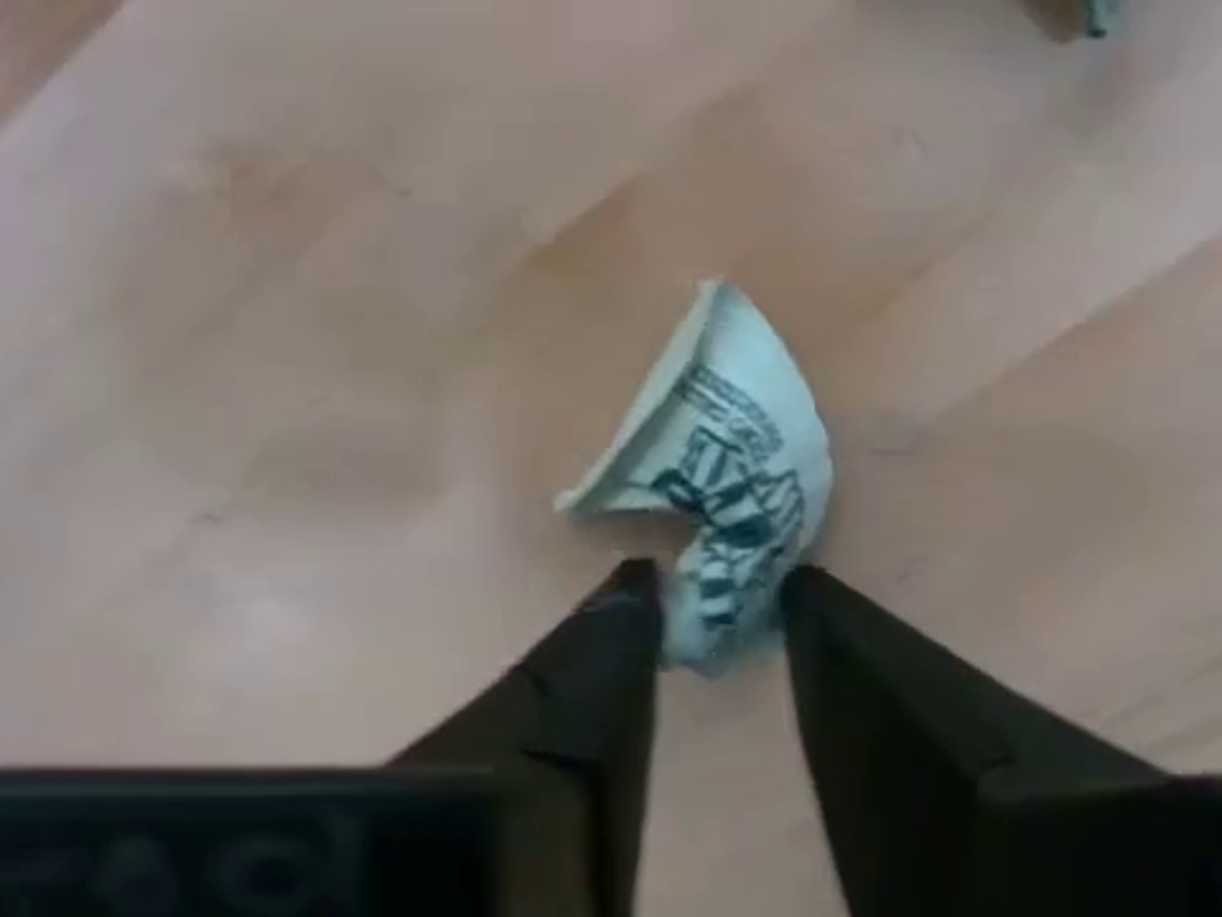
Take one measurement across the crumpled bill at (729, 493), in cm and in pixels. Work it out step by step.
Real size ~ 2.9 cm
Opposite edges: (621, 421), (810, 547)
Size in pixels = sqrt((810 - 621)**2 + (547 - 421)**2) = 227 px
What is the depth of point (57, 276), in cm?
9.3
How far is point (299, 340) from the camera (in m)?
0.096
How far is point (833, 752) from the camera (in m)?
0.086
